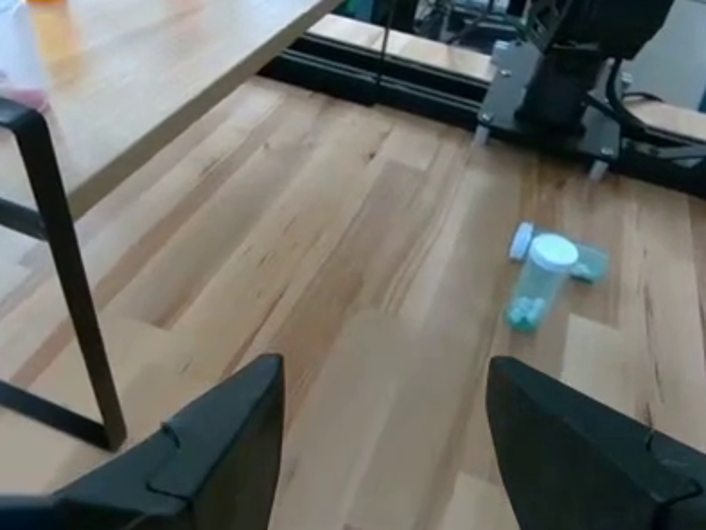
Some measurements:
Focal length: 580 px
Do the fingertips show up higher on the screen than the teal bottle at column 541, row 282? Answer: no
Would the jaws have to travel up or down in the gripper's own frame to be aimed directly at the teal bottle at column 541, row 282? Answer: down
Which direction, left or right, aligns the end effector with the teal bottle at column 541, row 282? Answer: right
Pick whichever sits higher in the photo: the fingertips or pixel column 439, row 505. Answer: the fingertips
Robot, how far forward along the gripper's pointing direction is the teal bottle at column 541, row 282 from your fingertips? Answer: 22.9 cm
